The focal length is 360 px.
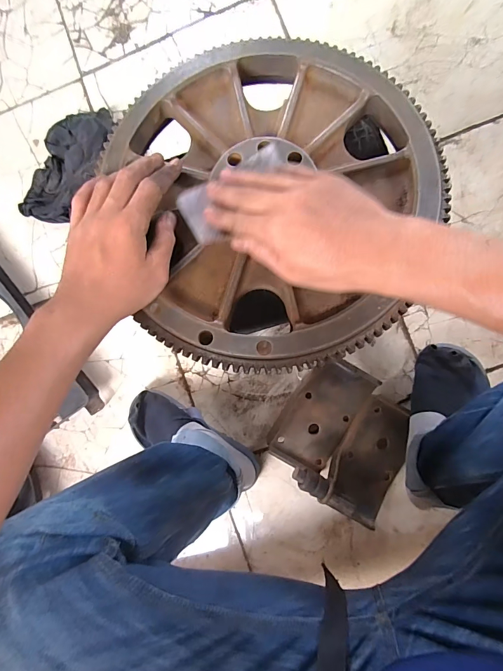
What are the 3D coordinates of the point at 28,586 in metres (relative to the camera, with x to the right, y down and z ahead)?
(-0.138, 0.155, 0.222)

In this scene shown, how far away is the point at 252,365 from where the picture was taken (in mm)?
306

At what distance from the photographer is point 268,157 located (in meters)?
0.319

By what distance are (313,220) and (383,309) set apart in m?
0.101

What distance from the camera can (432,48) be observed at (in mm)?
635

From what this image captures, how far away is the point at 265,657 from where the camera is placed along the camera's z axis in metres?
0.293

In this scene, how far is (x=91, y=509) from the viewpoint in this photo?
0.991 feet

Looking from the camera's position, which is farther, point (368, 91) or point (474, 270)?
point (368, 91)

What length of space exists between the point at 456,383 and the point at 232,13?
0.781m

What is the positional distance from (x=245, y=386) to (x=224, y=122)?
431 mm

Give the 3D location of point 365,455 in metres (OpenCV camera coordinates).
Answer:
(0.194, 0.205, 0.613)

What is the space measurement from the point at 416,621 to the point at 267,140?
0.457 metres

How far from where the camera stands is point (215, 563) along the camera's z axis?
2.154 feet

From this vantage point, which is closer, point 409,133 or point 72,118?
point 409,133

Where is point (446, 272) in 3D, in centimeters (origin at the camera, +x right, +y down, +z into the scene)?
(11.8, -3.8, 21.8)

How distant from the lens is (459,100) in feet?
2.048

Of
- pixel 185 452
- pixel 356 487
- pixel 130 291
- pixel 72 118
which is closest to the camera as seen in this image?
pixel 130 291

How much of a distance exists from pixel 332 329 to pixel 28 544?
10.83 inches

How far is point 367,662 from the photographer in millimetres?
322

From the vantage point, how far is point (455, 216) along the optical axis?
2.062 feet

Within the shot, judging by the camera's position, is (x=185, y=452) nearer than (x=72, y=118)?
Yes

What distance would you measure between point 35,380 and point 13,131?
0.738 m

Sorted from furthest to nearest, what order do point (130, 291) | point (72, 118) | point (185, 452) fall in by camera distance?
point (72, 118) > point (185, 452) > point (130, 291)
